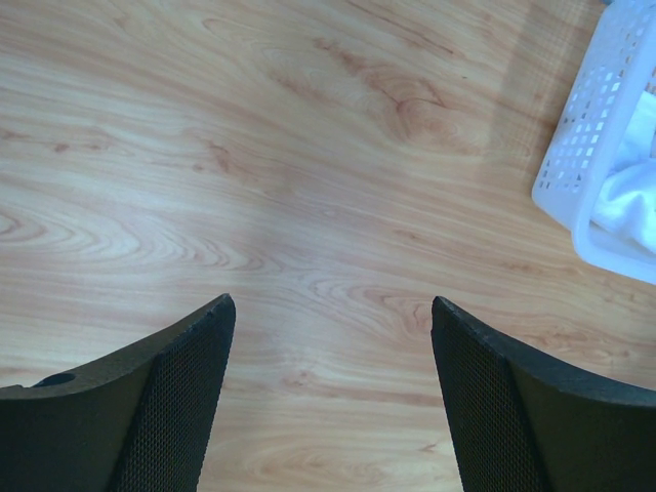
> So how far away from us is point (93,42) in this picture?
roughly 27.7 cm
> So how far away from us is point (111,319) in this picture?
roughly 33.4 cm
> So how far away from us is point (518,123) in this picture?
roughly 38.2 cm
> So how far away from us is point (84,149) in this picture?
roughly 29.3 cm
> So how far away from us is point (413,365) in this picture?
roughly 43.2 cm
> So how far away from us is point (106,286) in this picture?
roughly 32.5 cm
